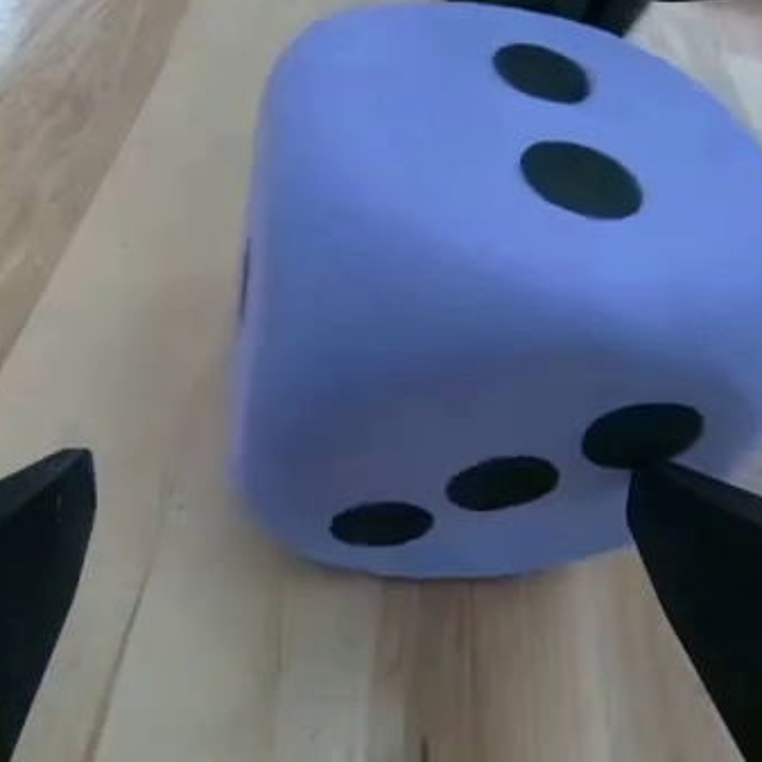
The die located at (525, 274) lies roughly 4 cm from the fingertips.
